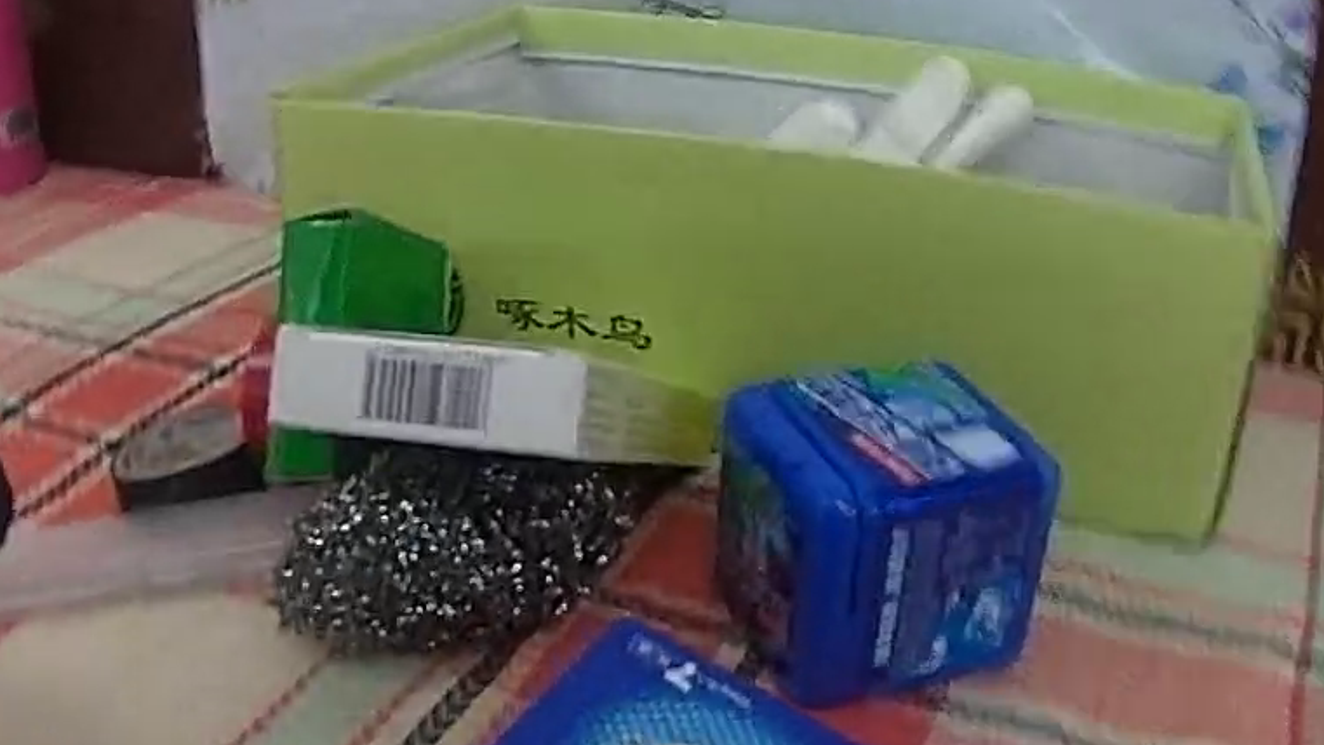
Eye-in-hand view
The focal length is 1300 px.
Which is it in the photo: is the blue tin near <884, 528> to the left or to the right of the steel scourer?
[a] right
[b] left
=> a
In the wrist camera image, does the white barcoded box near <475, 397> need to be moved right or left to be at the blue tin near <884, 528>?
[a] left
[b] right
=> b
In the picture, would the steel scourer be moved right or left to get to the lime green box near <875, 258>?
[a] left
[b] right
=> b
